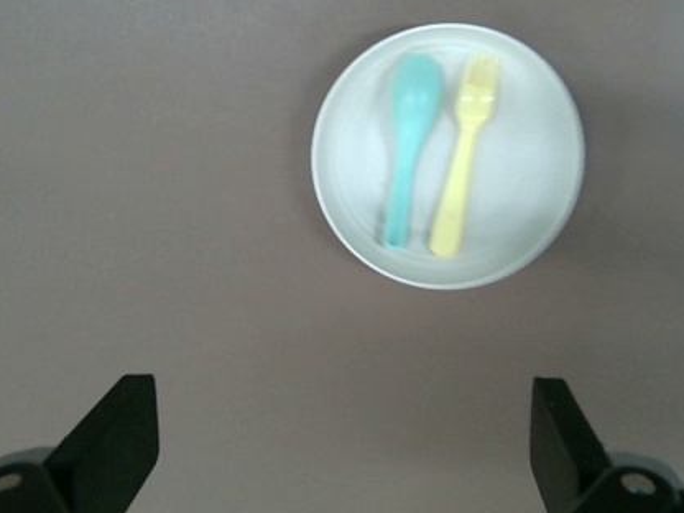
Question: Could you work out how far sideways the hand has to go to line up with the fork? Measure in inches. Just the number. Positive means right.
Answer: +2.6

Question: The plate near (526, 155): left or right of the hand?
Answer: right

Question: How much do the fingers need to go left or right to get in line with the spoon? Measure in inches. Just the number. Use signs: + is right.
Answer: +1.1

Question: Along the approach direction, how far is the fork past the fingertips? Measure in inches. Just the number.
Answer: 12.4

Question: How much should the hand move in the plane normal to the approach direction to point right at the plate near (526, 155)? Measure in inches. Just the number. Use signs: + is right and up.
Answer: +4.6, +2.0

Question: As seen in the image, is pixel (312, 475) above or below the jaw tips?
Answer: below

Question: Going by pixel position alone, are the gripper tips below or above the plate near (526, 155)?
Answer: below

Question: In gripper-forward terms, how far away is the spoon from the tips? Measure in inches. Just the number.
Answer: 12.1

